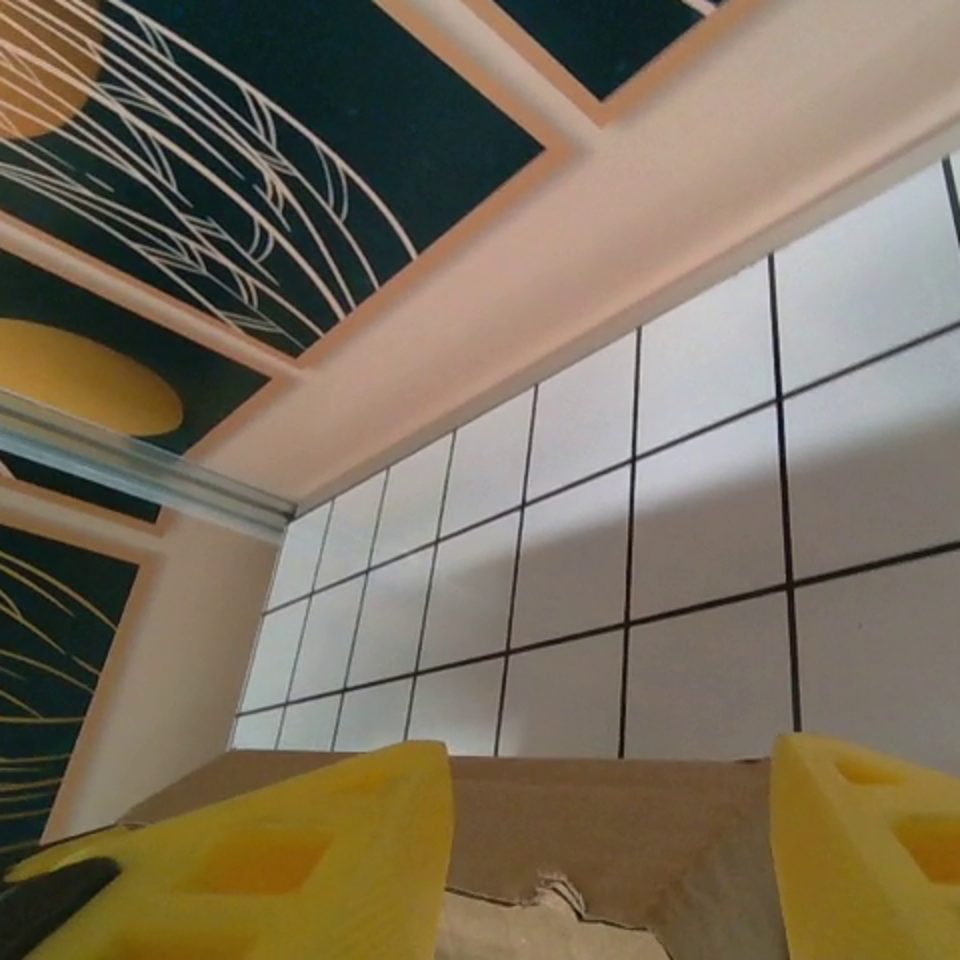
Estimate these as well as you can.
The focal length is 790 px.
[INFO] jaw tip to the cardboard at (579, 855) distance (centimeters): 5.6
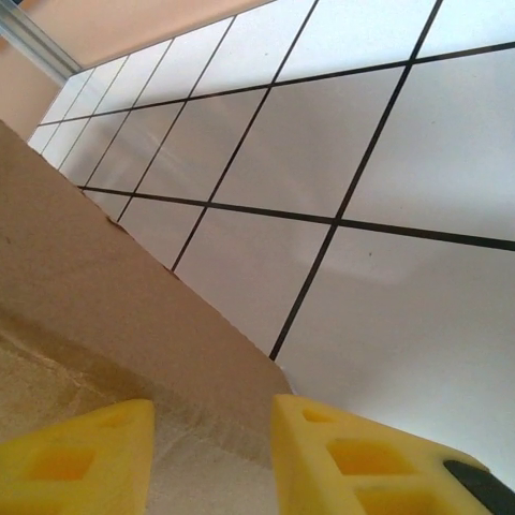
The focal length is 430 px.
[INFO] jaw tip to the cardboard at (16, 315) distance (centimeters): 4.6
